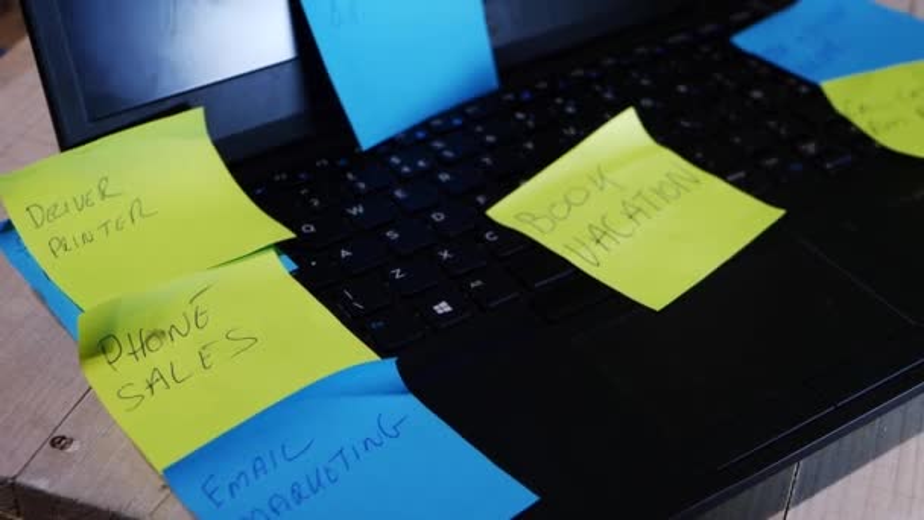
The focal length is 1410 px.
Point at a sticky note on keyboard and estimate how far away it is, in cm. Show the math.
Pixel: (634, 215)
Opposite edges: (497, 202), (756, 236)
Span in pixels = √((756 − 497)² + (236 − 202)²) = 261 px
Real span ≈ 8.1 cm
Distance from the camera = focal length × real span / span in pixels = 1410 × 8.1 / 261 = 43.8 cm
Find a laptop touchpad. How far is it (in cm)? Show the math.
Pixel: (743, 348)
Opposite edges: (622, 394), (877, 300)
Span in pixels = √((877 − 622)² + (394 − 300)²) = 272 px
Real span ≈ 7.7 cm
Distance from the camera = focal length × real span / span in pixels = 1410 × 7.7 / 272 = 39.9 cm
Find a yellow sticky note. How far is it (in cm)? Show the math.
Pixel: (210, 351)
Opposite edges: (91, 385), (335, 318)
Span in pixels = √((335 − 91)² + (385 − 318)²) = 253 px
Real span ≈ 6.9 cm
Distance from the camera = focal length × real span / span in pixels = 1410 × 6.9 / 253 = 38.5 cm
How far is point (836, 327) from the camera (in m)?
0.405
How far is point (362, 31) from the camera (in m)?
0.455
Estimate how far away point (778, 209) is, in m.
0.444
